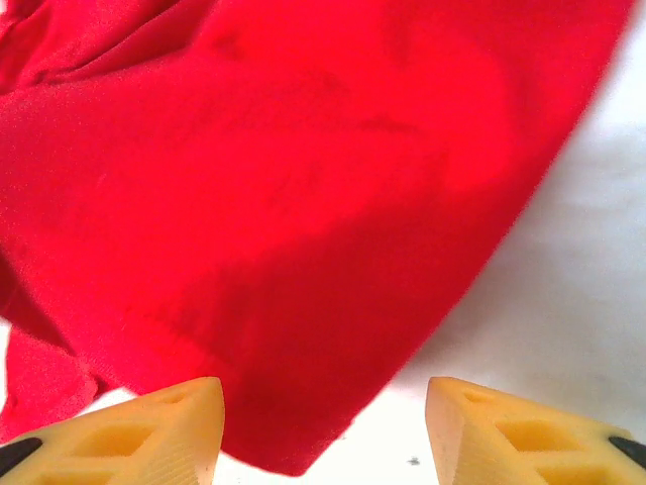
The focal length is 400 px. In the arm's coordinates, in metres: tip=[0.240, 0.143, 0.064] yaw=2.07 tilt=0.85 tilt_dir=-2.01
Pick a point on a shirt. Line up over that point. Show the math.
Shirt: at (294, 435)
Going straight down, the gripper lands at: (400, 377)
Error right in the image: about -0.035 m
Error up in the image: about -0.020 m
Image right, in the arm's axes = (cos(yaw), sin(yaw)) = (cos(2.07), sin(2.07)) = (-0.479, 0.878)
Image up, in the arm's axes = (-sin(yaw), cos(yaw)) = (-0.878, -0.479)
Move = error right * image right + error up * image up = -0.035 * (-0.479, 0.878) + (-0.020) * (-0.878, -0.479) = (0.034, -0.021) m
New position = tip + move = (0.240, 0.143) + (0.034, -0.021) = (0.274, 0.122) m
Distance to move = sqrt(0.034^2 + (-0.021)^2) = 0.040 m
Lined up to begin with (within 0.02 m)? 0.040 >= 0.02, so no
